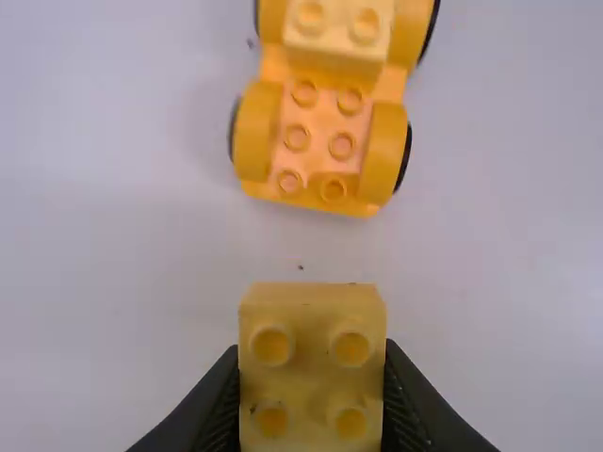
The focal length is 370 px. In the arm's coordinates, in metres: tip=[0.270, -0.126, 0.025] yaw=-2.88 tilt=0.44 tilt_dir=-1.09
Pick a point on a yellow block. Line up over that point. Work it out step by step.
Yellow block: pixel (313, 363)
Spot straight below the gripper: (311, 363)
Offset right in the picture ≈ 0.002 m
Offset up in the picture ≈ 0.006 m
Picture right, in the arm's axes = (cos(yaw), sin(yaw)) = (cos(-2.88), sin(-2.88)) = (-0.966, -0.259)
Picture up, in the arm's axes = (-sin(yaw), cos(yaw)) = (0.259, -0.966)
Move = offset right × picture right + offset up × picture up = 0.002 × (-0.966, -0.259) + 0.006 × (0.259, -0.966) = (0.000, -0.006) m
Goal = tip + move = (0.270, -0.126) + (0.000, -0.006) = (0.270, -0.132) m
Length of the move = √(0.000² + (-0.006)²) = 0.006 m
Lined up already (within 0.02 m)? 0.006 < 0.02, so yes
